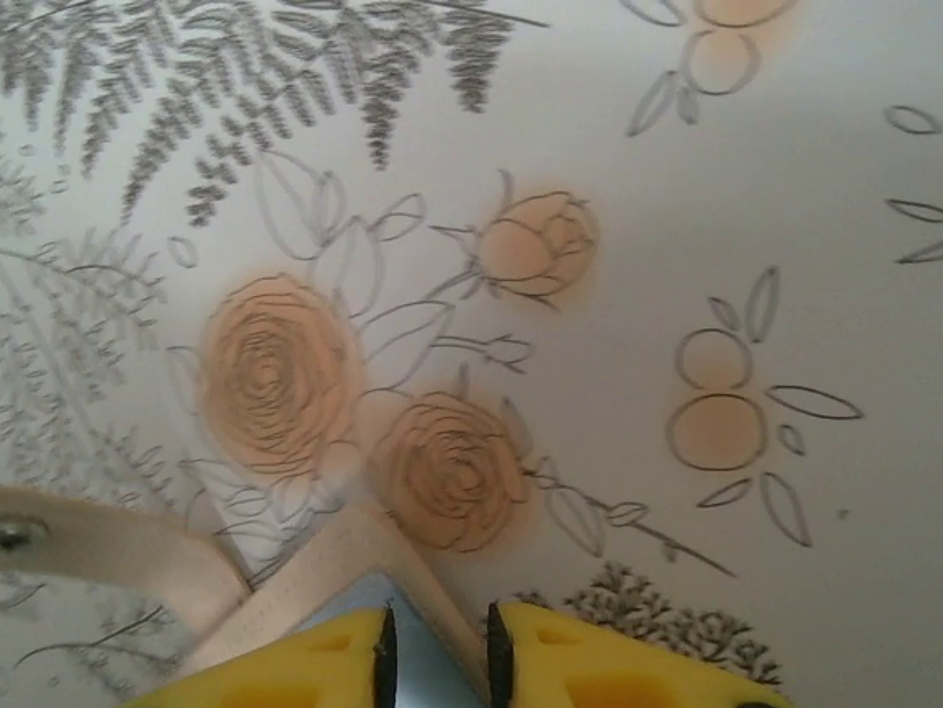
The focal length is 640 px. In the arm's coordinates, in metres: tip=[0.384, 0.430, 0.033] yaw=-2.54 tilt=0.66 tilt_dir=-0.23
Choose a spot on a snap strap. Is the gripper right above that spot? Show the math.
Snap strap: at (71, 548)
Spot straight below the gripper: (481, 608)
Gap right in the picture ≈ -0.092 m
Gap up in the picture ≈ 0.004 m
Picture right, in the arm's axes = (cos(yaw), sin(yaw)) = (cos(-2.54), sin(-2.54)) = (-0.824, -0.566)
Picture up, in the arm's axes = (-sin(yaw), cos(yaw)) = (0.566, -0.824)
Move = gap right × picture right + gap up × picture up = -0.092 × (-0.824, -0.566) + 0.004 × (0.566, -0.824) = (0.078, 0.049) m
New position = tip + move = (0.384, 0.430) + (0.078, 0.049) = (0.462, 0.479) m
Distance to move = √(0.078² + 0.049²) = 0.092 m
Lined up (within 0.02 m)? 0.092 ≥ 0.02, so no
